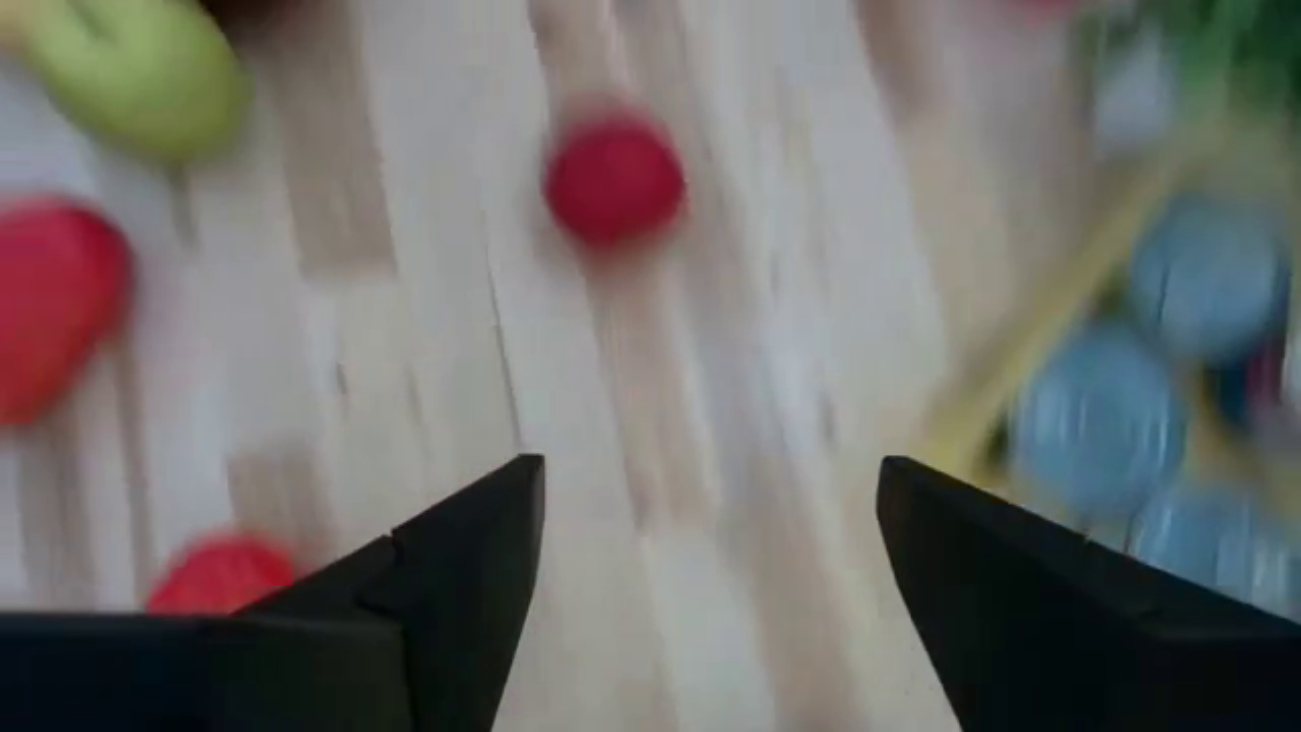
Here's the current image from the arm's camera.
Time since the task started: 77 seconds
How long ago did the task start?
The task started 77 seconds ago.

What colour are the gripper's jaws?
Black

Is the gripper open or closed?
Open

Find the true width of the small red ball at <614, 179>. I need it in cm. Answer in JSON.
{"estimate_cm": 6.1}

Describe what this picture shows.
A blurry view past two dark gripper jaws shows a striped wooden surface with several red objects, a yellow-green rounded object at the upper left, and some pale blue round items by a yellowish strip on the right.

